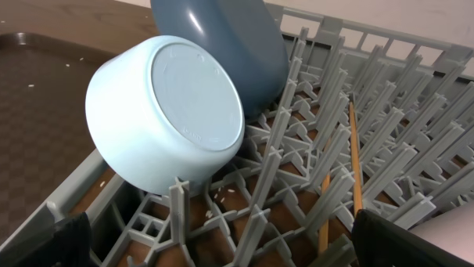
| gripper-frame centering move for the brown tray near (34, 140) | left 21.4 centimetres / down 4.7 centimetres |
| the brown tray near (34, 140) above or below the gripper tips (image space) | above |
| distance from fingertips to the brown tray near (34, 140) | 28.5 centimetres |
